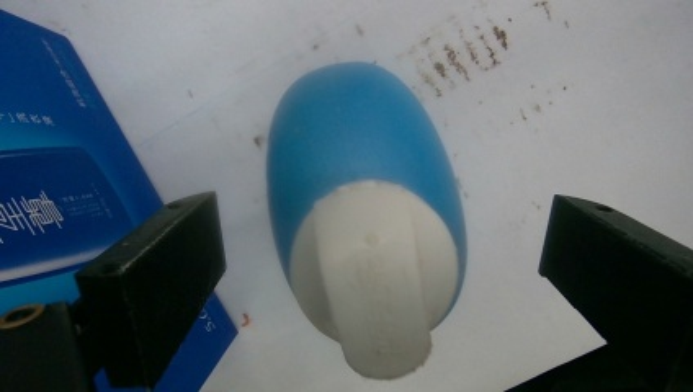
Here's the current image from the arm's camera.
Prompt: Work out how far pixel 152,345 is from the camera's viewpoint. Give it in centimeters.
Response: Around 6.9cm.

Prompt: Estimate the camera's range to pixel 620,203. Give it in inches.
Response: Around 9.8in.

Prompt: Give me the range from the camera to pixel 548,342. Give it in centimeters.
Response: Around 26.6cm.

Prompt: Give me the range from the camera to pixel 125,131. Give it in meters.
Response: Around 0.252m.

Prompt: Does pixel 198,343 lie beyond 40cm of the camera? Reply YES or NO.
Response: NO.

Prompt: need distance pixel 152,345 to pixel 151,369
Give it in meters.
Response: Around 0.005m.

